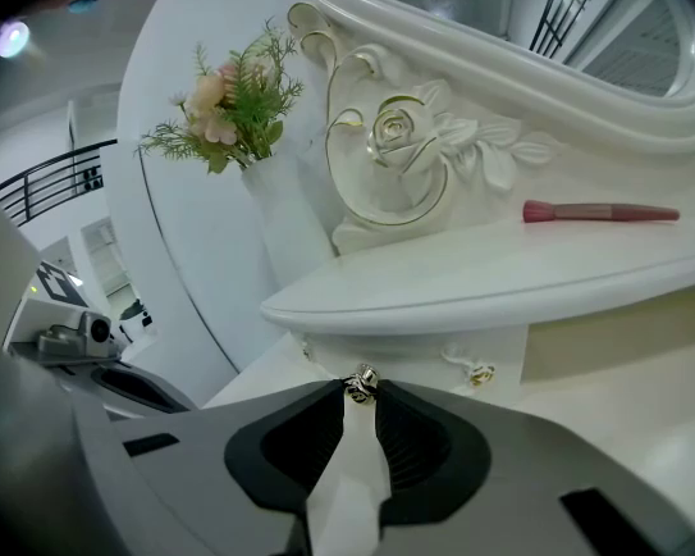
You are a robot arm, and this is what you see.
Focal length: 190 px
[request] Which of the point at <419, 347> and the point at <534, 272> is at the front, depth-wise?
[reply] The point at <534, 272>
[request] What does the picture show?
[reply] A robot gripper is holding a small ornate knob on a white carved dressing table with a mirror, a vase of flowers and a makeup brush.
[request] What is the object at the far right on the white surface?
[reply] It is a pink makeup brush.
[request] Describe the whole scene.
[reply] A grey gripper with black fingers is closed around an ornate metallic knob at a white vanity with carved roses and gold trim. A white vase of pink flowers and green leaves stands to the left, and a pink brush lies on the raised surface to the right below a mirror. In the background on the left are a white interior with a black railing and some equipment.
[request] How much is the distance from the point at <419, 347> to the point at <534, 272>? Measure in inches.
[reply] 2.8 in
